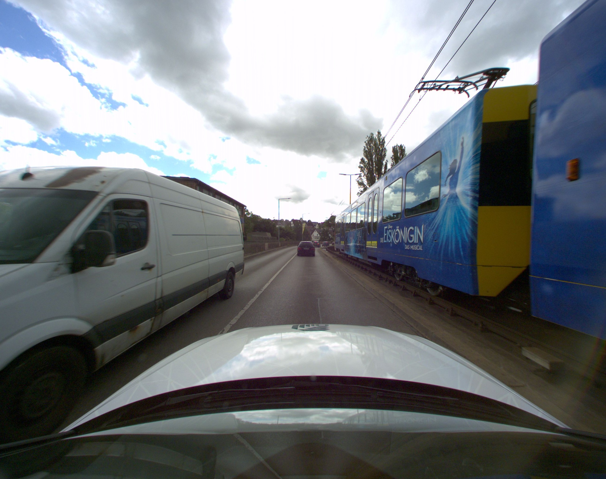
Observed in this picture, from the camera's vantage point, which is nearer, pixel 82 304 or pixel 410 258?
pixel 82 304

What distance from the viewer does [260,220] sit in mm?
75422

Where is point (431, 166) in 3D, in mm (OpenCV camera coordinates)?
(2420, -1371, 4411)

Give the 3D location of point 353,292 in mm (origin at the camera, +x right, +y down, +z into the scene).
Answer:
(1346, 1557, 6616)

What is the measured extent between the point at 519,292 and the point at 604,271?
822mm

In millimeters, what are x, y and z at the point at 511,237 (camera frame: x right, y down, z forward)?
(2379, -2, 2635)

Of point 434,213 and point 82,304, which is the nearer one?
point 82,304

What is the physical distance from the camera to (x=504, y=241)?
2706 millimetres

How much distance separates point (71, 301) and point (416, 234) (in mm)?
5366

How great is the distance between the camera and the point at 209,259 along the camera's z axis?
15.7ft

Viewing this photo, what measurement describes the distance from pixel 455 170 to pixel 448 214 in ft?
2.31

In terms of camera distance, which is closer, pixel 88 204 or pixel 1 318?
pixel 1 318

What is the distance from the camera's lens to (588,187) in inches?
75.4

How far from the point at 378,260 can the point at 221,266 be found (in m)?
5.40

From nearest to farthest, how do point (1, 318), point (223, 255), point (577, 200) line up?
point (1, 318) → point (577, 200) → point (223, 255)

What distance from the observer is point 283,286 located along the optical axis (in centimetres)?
744

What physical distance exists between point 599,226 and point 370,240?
6.76 meters

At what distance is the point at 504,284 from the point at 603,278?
0.95 meters

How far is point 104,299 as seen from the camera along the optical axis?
2298mm

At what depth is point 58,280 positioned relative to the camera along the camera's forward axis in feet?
6.59

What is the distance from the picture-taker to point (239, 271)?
690cm

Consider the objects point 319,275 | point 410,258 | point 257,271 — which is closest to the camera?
point 410,258

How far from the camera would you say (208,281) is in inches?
183
